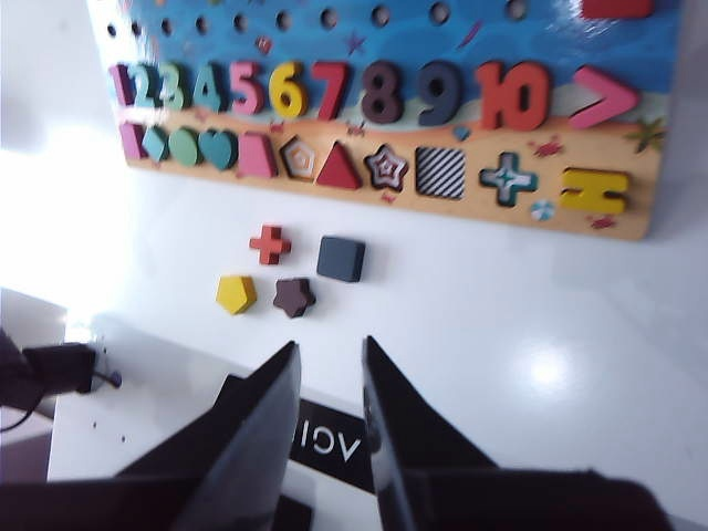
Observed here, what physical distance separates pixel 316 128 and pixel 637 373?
270 mm

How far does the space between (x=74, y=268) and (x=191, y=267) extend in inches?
6.80

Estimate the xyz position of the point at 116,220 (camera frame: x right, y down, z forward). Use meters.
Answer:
(-0.249, -0.044, 0.518)

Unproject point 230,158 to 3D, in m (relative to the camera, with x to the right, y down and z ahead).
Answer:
(-0.109, -0.089, 0.425)

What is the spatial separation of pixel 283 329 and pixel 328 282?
59mm

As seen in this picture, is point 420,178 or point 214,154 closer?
point 420,178

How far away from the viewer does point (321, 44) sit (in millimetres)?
348

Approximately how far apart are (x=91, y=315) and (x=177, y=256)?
145 millimetres

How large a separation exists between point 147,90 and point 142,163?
76 millimetres

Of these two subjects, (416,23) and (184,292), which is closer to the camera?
(416,23)

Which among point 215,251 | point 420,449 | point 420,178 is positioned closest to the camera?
point 420,449

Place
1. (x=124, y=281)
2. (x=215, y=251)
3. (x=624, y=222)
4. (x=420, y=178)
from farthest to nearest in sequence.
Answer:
(x=124, y=281) > (x=215, y=251) > (x=420, y=178) > (x=624, y=222)

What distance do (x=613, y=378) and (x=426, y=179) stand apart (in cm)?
17.4

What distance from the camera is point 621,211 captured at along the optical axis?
0.944 feet

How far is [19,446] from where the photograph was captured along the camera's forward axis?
2.139ft

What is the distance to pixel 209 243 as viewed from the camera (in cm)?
46.0

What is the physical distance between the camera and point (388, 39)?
1.059ft

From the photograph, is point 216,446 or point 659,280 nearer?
point 216,446

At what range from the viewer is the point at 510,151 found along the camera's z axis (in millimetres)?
313

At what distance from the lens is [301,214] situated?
0.414 meters

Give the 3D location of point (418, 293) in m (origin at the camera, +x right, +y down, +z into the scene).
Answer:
(0.043, 0.022, 0.368)

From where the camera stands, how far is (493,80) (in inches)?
11.60

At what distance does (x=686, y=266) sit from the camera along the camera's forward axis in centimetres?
29.1
